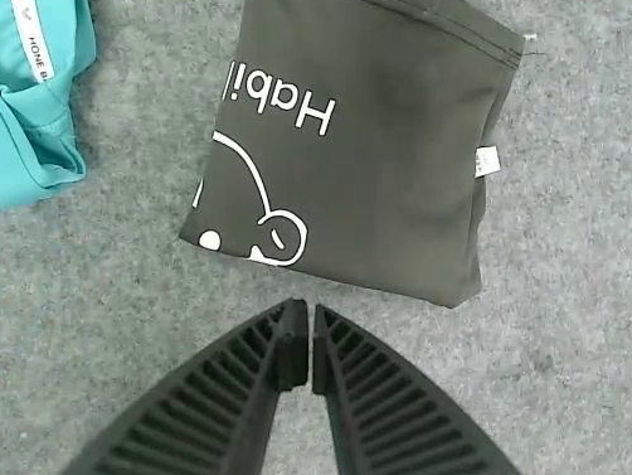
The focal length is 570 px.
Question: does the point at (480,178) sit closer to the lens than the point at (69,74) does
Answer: no

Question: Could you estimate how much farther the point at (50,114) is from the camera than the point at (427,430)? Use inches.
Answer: 6.7 inches

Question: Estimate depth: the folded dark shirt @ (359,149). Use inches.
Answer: 11.6 inches

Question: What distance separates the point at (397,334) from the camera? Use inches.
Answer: 12.6 inches

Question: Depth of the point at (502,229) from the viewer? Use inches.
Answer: 13.1 inches

